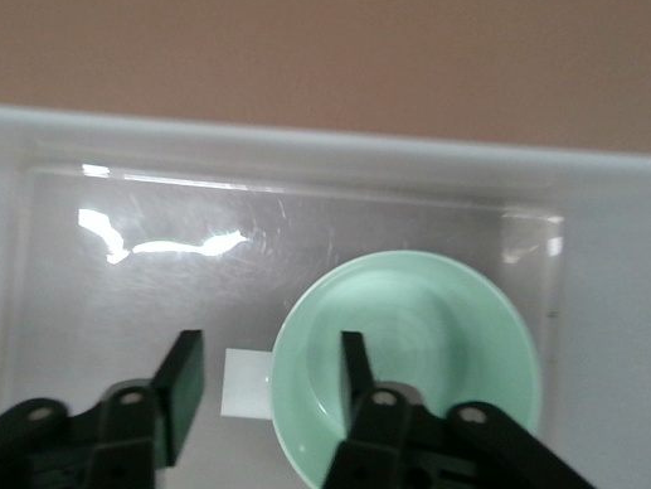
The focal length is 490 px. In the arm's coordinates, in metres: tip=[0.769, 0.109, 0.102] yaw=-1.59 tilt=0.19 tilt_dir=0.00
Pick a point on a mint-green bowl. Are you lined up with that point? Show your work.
Mint-green bowl: pixel (445, 334)
Where the gripper would land: (279, 335)
Offset right in the picture ≈ 0.086 m
Offset up in the picture ≈ -0.006 m
Picture right, in the arm's axes = (cos(yaw), sin(yaw)) = (cos(-1.59), sin(-1.59)) = (-0.019, -1.000)
Picture up, in the arm's axes = (-sin(yaw), cos(yaw)) = (1.000, -0.019)
Move = offset right × picture right + offset up × picture up = 0.086 × (-0.019, -1.000) + (-0.006) × (1.000, -0.019) = (-0.008, -0.086) m
New position = tip + move = (0.769, 0.109) + (-0.008, -0.086) = (0.761, 0.023) m
Length of the move = √((-0.008)² + (-0.086)²) = 0.086 m
Lined up (within 0.02 m)? 0.086 ≥ 0.02, so no
